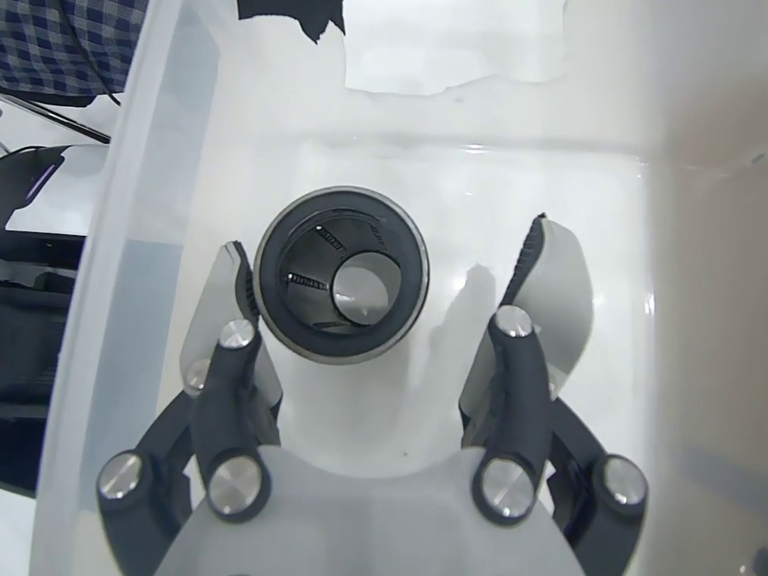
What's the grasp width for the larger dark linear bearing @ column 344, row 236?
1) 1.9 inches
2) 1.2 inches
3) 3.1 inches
1
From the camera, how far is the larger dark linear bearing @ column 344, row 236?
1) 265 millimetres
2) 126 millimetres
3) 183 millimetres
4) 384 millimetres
2
